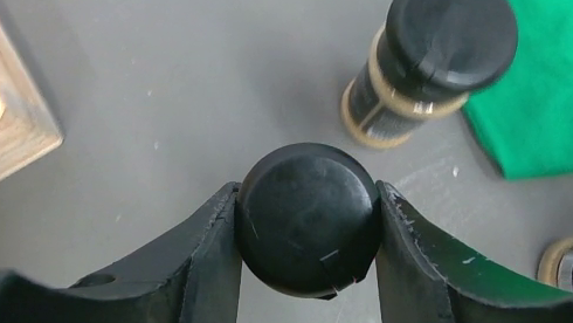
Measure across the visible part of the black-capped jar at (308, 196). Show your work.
Physical size ≈ 4.3 cm
Edge pixels: (308, 143), (308, 297)
Size in pixels = 297 - 143 = 154 px
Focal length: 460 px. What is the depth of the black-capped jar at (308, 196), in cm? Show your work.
Depth = focal length * physical size / size in pixels = 460 * 4.3 / 154 = 12.8 cm
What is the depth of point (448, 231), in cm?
23.0
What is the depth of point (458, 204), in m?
0.233
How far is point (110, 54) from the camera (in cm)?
23.5
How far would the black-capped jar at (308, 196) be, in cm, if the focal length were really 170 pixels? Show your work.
Depth = focal length * physical size / size in pixels = 170 * 4.3 / 154 = 4.7 cm
